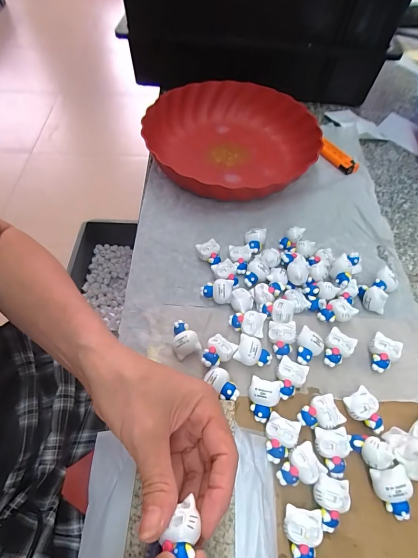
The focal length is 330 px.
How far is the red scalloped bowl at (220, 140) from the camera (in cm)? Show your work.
Opposite edges: (140, 134), (321, 134)
Real span ≈ 26.4 cm
Span in pixels = 321 - 140 = 181 px
Depth = focal length × real span / span in pixels = 330 × 26.4 / 181 = 48.1 cm
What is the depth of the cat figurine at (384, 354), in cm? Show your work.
Opposite edges: (391, 338), (375, 371)
Real span ≈ 3.4 cm
Span in pixels = √((391 - 375)² + (371 - 338)²) = 37 px
Depth = focal length × real span / span in pixels = 330 × 3.4 / 37 = 30.3 cm
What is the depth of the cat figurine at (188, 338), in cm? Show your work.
Opposite edges: (180, 319), (180, 361)
Real span ≈ 4.0 cm
Span in pixels = 361 - 319 = 42 px
Depth = focal length × real span / span in pixels = 330 × 4.0 / 42 = 31.4 cm
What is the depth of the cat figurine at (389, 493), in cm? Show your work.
Opposite edges: (398, 463), (398, 520)
Real span ≈ 4.3 cm
Span in pixels = 520 - 463 = 57 px
Depth = focal length × real span / span in pixels = 330 × 4.3 / 57 = 24.9 cm
